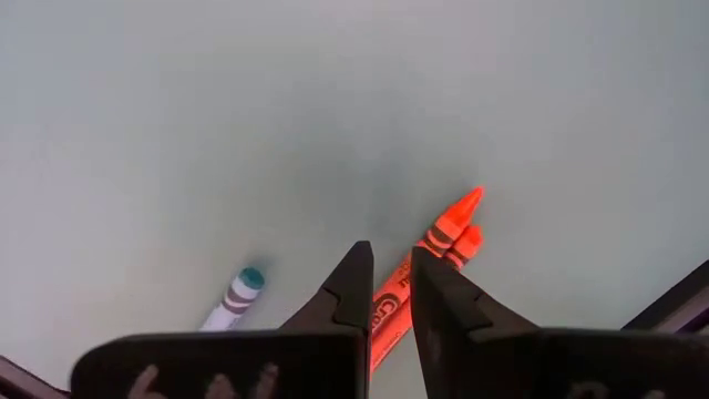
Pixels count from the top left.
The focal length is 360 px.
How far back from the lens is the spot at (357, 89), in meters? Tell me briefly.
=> The distance between the lens and the spot at (357, 89) is 0.105 m.
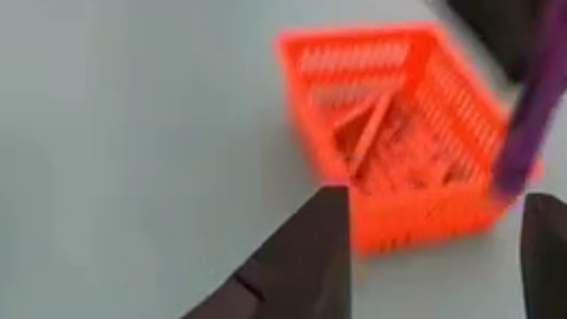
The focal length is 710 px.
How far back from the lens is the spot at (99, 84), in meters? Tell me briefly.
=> The distance between the lens and the spot at (99, 84) is 0.493 m.
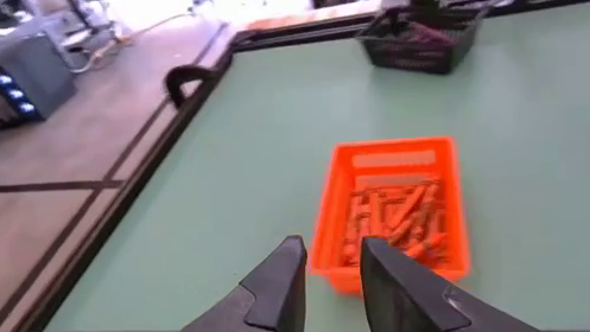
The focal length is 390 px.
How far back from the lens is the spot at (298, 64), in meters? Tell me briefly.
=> The distance between the lens and the spot at (298, 64) is 0.724 m.
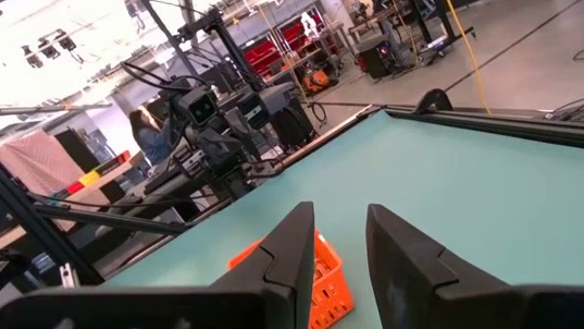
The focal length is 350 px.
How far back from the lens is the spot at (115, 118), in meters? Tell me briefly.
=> The distance between the lens and the spot at (115, 118) is 4.265 m.
